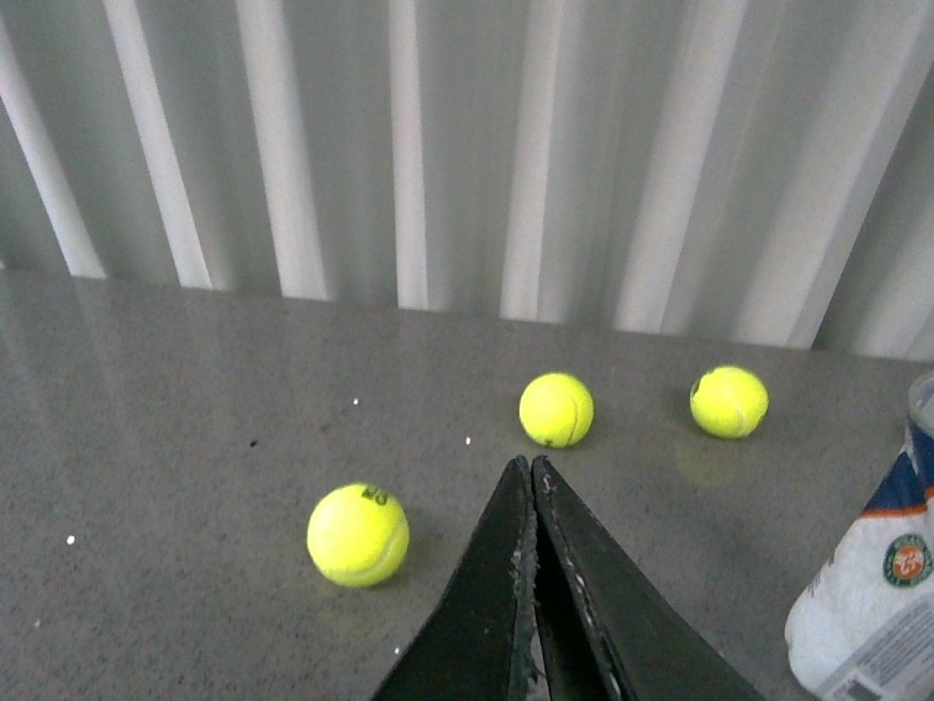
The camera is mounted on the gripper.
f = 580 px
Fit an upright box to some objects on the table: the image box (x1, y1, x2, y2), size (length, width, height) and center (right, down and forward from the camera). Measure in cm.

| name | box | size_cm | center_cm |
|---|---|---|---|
| yellow tennis ball | [306, 483, 410, 587] | [6.2, 4.6, 6.5] | [-7.2, 13.2, 38.4] |

